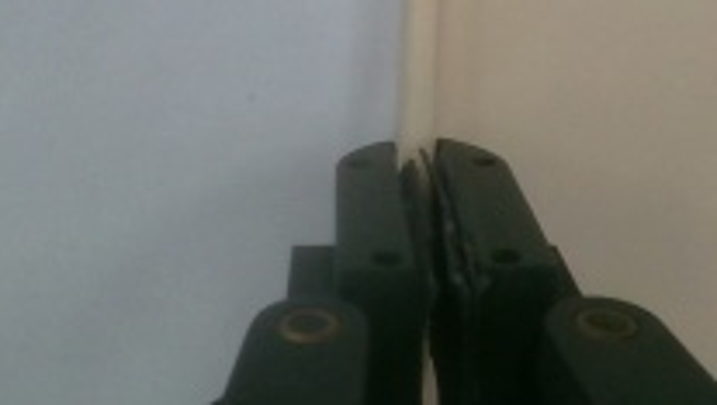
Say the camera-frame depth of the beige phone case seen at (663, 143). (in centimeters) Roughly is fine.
about 11 cm

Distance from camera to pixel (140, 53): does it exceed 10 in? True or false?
false

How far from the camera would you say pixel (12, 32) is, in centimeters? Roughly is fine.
about 11 cm

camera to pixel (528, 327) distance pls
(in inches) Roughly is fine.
about 3 in

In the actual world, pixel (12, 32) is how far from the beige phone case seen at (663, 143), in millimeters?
about 98 mm

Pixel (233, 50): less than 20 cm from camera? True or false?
true

